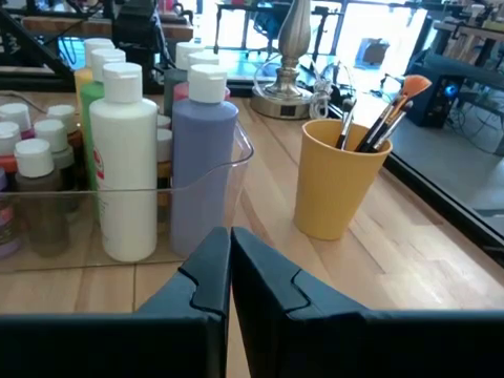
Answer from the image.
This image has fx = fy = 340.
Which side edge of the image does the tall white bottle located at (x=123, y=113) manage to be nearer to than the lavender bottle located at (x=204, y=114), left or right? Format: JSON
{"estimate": "left"}

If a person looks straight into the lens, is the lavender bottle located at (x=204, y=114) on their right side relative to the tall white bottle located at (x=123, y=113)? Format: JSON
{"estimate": "no"}

